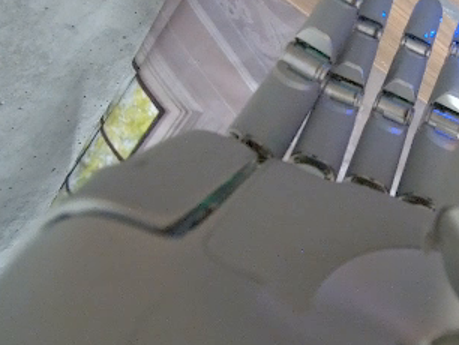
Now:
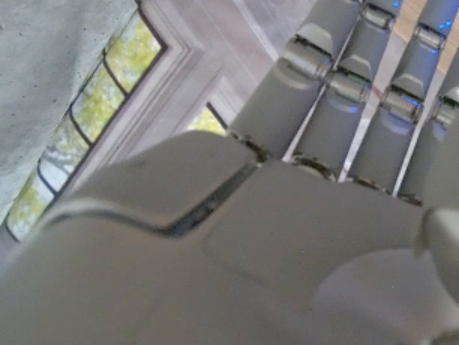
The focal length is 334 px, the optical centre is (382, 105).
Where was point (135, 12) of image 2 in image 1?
[133, 79]
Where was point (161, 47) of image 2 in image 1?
[158, 111]
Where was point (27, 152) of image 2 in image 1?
[24, 225]
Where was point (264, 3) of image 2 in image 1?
[261, 61]
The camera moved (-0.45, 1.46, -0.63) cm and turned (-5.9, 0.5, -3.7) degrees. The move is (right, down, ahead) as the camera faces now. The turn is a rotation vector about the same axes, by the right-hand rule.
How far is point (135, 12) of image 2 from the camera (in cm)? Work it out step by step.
In image 1: (133, 79)
Lens distortion: small, but non-square pixels can throw off triangulation
Estimated depth ~ 44.3 cm
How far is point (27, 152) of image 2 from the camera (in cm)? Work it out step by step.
In image 1: (24, 225)
Lens distortion: small, but non-square pixels can throw off triangulation
Estimated depth ~ 61.9 cm
